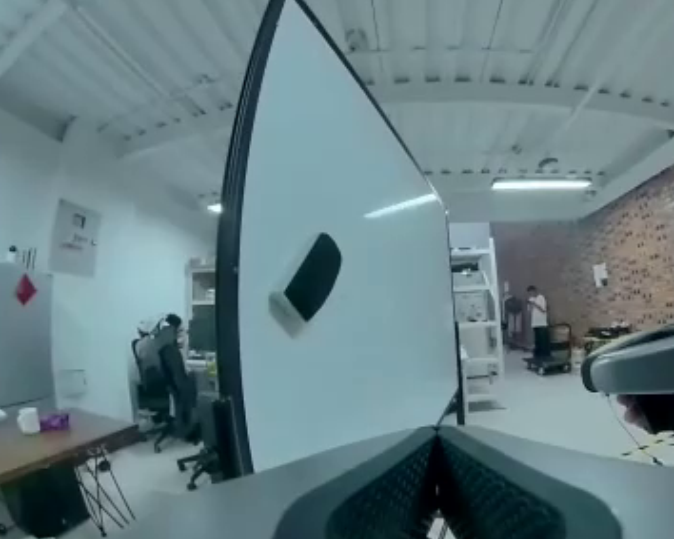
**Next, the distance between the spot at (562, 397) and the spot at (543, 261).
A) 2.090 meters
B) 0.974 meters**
A) 2.090 meters

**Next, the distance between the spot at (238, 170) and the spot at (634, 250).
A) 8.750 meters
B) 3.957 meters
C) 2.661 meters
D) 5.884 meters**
B) 3.957 meters

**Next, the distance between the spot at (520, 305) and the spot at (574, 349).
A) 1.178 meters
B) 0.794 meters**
A) 1.178 meters

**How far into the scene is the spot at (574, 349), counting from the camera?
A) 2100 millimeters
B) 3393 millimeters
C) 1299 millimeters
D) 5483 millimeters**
B) 3393 millimeters

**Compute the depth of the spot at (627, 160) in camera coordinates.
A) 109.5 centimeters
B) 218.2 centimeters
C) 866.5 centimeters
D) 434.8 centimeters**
B) 218.2 centimeters

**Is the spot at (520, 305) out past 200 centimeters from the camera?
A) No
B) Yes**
B) Yes

